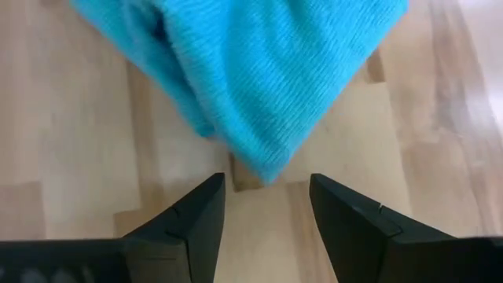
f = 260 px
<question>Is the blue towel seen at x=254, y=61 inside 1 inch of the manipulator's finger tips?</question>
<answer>no</answer>
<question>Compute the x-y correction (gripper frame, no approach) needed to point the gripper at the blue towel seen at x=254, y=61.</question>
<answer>left: 0.009 m / up: 0.049 m</answer>
